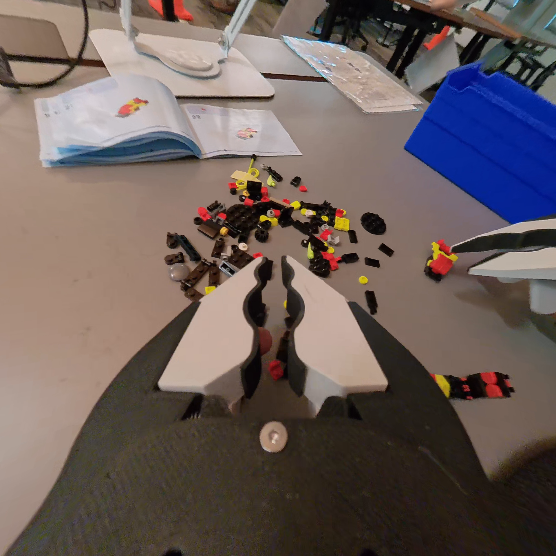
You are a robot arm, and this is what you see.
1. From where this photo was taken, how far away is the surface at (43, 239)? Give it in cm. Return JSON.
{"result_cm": 16.9}
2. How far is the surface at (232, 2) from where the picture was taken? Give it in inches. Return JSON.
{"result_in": 99.6}
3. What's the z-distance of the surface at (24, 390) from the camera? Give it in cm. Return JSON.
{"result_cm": 12.7}
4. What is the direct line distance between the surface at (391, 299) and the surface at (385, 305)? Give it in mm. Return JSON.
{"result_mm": 11}
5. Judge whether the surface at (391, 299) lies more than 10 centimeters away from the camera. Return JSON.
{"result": true}
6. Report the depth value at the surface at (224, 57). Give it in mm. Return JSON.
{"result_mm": 376}
